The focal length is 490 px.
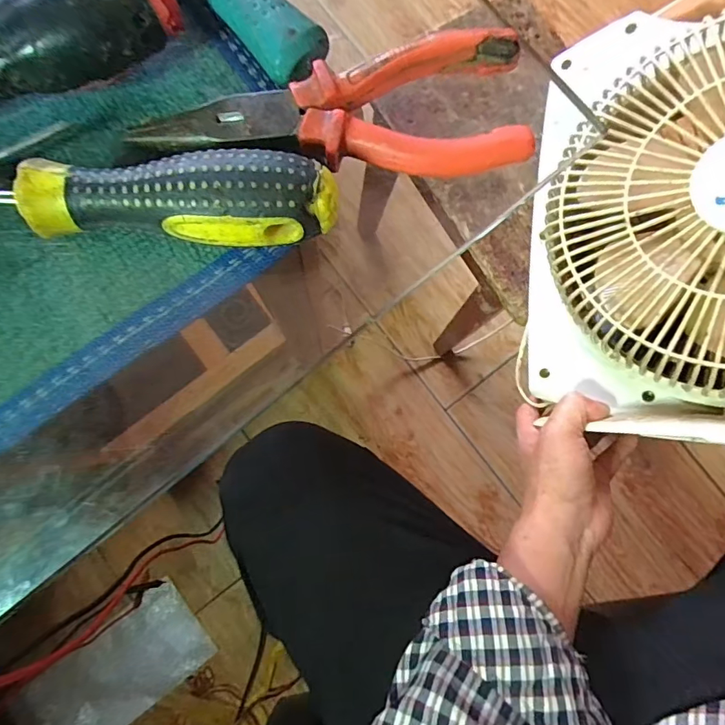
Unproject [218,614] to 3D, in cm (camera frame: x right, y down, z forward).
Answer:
(-19.9, 34.6, 66.8)

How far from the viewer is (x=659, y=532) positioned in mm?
772

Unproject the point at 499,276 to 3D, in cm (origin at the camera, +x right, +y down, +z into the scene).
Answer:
(13.8, -8.7, 48.7)

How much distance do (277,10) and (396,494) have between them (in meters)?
0.342

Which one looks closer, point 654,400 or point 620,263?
point 620,263

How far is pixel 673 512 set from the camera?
78.0cm

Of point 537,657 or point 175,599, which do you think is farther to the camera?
point 175,599

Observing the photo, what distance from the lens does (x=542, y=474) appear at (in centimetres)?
36.4

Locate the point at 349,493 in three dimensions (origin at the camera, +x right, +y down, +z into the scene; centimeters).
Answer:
(-1.1, 10.8, 40.1)

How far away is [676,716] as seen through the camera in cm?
29.5

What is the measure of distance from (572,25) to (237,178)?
107.0 centimetres

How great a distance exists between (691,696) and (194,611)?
561 millimetres

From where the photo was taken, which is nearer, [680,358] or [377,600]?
[680,358]

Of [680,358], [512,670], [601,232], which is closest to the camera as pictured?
[512,670]

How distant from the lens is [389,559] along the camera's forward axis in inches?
15.43

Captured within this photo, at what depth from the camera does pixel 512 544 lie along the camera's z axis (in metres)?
0.347

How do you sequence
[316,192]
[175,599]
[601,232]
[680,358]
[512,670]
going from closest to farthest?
1. [316,192]
2. [512,670]
3. [680,358]
4. [601,232]
5. [175,599]

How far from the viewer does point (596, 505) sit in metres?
0.364

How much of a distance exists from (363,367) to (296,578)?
45.5 cm

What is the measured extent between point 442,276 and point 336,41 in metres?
0.481

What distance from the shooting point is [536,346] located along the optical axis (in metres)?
0.443

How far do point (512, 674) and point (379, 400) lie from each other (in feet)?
1.690

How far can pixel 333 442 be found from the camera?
0.408 meters
